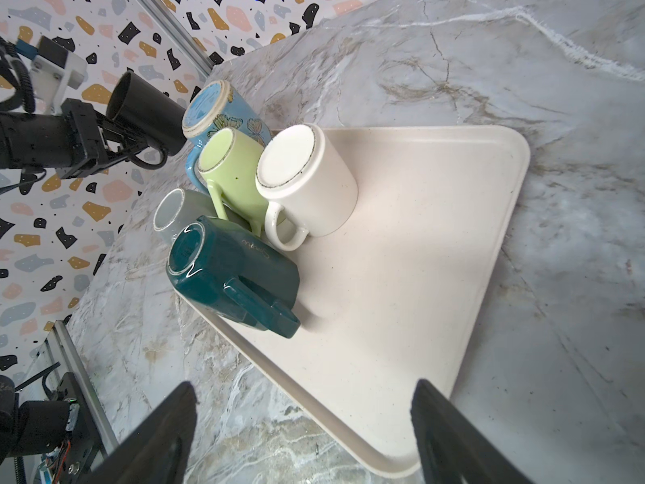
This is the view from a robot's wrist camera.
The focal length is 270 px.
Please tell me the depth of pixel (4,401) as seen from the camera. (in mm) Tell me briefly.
Pixel (4,401) lies at roughly 325 mm from the camera.
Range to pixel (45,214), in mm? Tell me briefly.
Pixel (45,214) lies at roughly 553 mm from the camera.
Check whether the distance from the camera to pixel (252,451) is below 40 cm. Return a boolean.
True
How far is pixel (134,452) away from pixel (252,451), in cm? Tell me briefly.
From pixel (134,452) to pixel (252,451) it is 23 cm.
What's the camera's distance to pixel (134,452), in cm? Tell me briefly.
Pixel (134,452) lies at roughly 6 cm from the camera.
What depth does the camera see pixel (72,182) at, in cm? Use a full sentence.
In this image, the depth of pixel (72,182) is roughly 58 cm.
